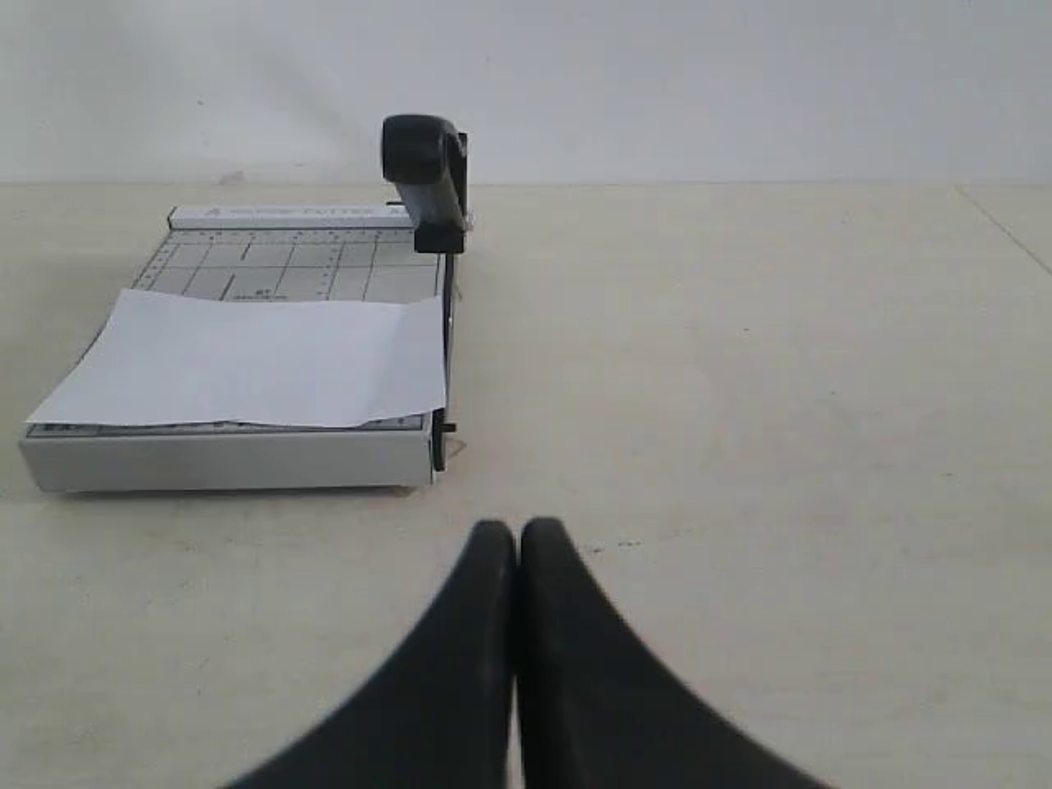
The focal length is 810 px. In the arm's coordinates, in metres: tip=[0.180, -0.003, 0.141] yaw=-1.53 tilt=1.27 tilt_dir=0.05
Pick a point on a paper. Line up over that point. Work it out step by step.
Paper: pixel (247, 362)
Going straight down, the gripper lands: below the picture
Offset right in the picture ≈ -0.133 m
Offset up in the picture ≈ 0.244 m
Picture right, in the arm's axes = (cos(yaw), sin(yaw)) = (cos(-1.53), sin(-1.53)) = (0.041, -0.999)
Picture up, in the arm's axes = (-sin(yaw), cos(yaw)) = (0.999, 0.041)
Move = offset right · picture right + offset up · picture up = -0.133 · (0.041, -0.999) + 0.244 · (0.999, 0.041) = (0.238, 0.143) m
Target = tip + move = (0.180, -0.003) + (0.238, 0.143) = (0.418, 0.140) m
Distance to move = √(0.238² + 0.143²) = 0.278 m
Lined up to begin with (within 0.02 m)? 0.278 ≥ 0.02, so no
